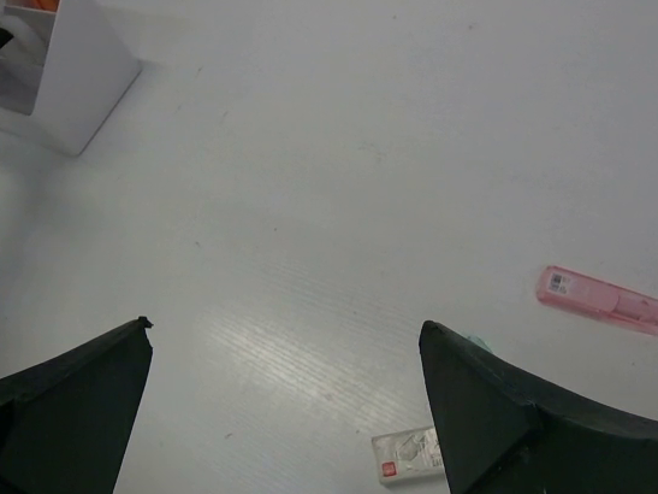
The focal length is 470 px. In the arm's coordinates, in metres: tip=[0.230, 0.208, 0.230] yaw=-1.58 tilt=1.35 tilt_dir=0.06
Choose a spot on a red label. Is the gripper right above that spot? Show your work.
Red label: pixel (389, 469)
Going straight down, the gripper lands at: (386, 430)
Gap right in the image: about 0.001 m
Gap up in the image: about -0.026 m
Image right, in the arm's axes = (cos(yaw), sin(yaw)) = (cos(-1.58), sin(-1.58)) = (-0.009, -1.000)
Image up, in the arm's axes = (-sin(yaw), cos(yaw)) = (1.000, -0.009)
Move = gap right * image right + gap up * image up = 0.001 * (-0.009, -1.000) + (-0.026) * (1.000, -0.009) = (-0.026, -0.001) m
Target = tip + move = (0.230, 0.208) + (-0.026, -0.001) = (0.204, 0.207) m
Distance to move = sqrt((-0.026)^2 + (-0.001)^2) = 0.026 m
Lined up (within 0.02 m)? 0.026 >= 0.02, so no
